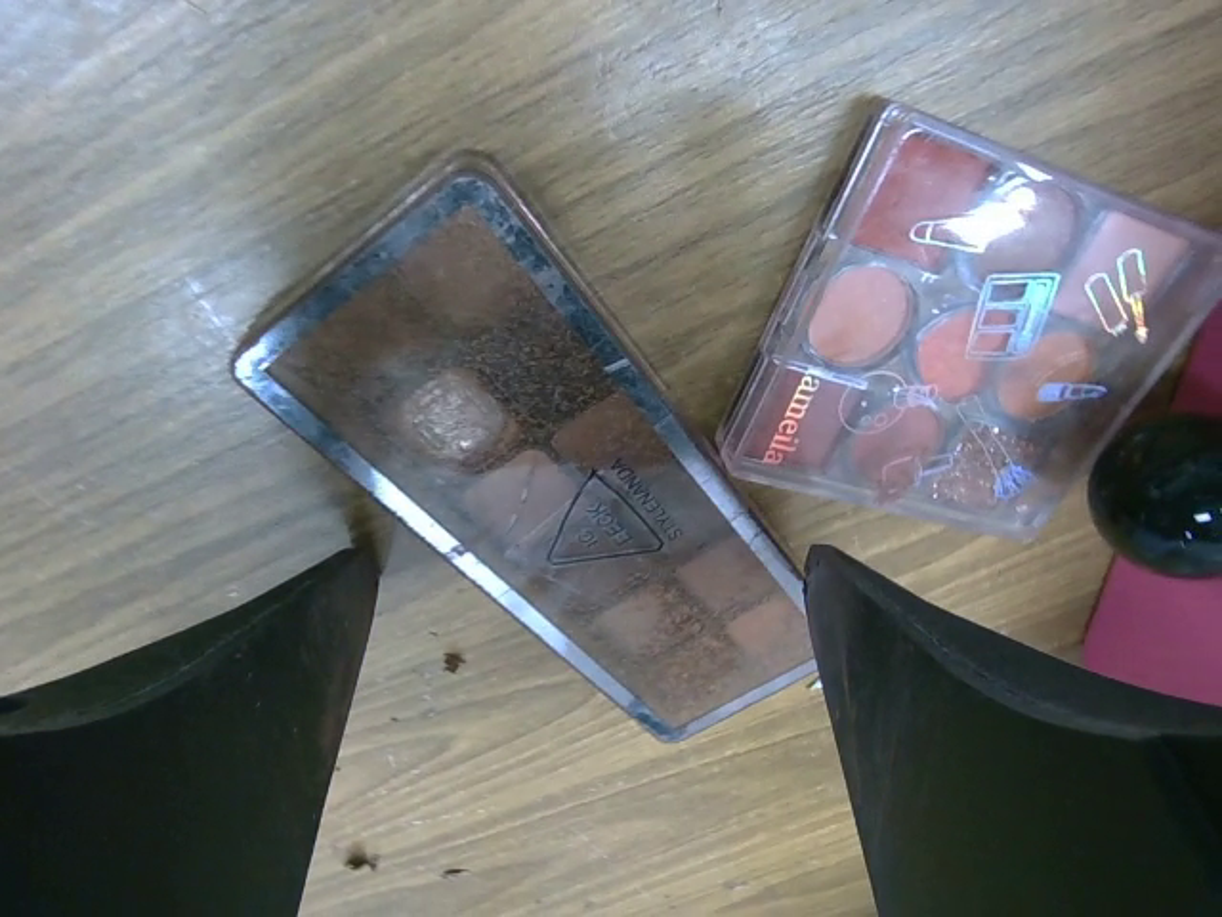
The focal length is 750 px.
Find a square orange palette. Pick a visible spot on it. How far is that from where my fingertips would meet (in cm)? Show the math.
Where the fingertips would meet: pixel (585, 561), depth ≈ 14.9 cm
Square orange palette: pixel (965, 352), depth ≈ 13.4 cm
Forward = object depth − fingertip depth = 13.4 − 14.9 = -1.5 cm
Right of the fingertips ≈ 6.9 cm
Down from the fingertips ≈ -3.9 cm
Straight-line distance = √(forward² + right² + down²) = √((-1.5)² + 6.9² + (-3.9)²) = 8.1 cm
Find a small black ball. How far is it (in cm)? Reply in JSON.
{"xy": [1165, 497], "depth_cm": 12.8}
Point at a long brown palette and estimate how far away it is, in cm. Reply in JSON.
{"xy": [526, 545], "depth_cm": 14.4}
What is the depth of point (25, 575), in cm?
14.5
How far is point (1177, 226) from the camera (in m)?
0.125
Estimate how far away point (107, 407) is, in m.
0.128
